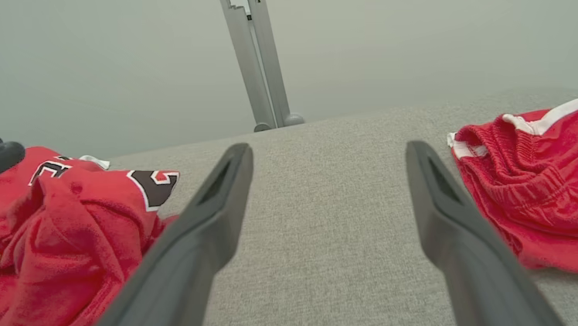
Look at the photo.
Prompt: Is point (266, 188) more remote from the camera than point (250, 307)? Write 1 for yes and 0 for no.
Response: 1

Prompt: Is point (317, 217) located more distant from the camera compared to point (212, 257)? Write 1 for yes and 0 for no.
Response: 1

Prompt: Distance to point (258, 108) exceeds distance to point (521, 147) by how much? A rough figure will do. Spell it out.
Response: four hundred eighty-seven millimetres

